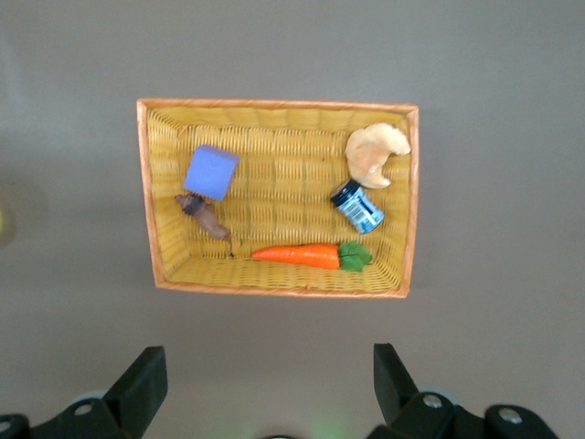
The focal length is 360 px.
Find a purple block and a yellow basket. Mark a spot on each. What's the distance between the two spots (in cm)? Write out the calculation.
Purple block: at (210, 174), depth ≈ 50.8 cm
Yellow basket: at (289, 142), depth ≈ 55.5 cm
Offset across the image ≈ 12.5 cm
Depth offset = 55.5 - 50.8 = 4.7 cm
Distance = √(offset across the image² + depth offset²) = √(12.5² + 4.7²) = 13.4 cm
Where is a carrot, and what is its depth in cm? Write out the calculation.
Position in the image: (350, 256)
Opposite edges: (261, 249), (371, 257)
Apparent size = √((371 - 261)² + (257 - 249)²) = 110 px
Real size ≈ 17.7 cm
Depth = focal length × real size / apparent size = 360 × 17.7 / 110 = 57.9 cm
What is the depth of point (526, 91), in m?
0.529
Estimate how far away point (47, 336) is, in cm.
64.1
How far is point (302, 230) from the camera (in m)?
0.583
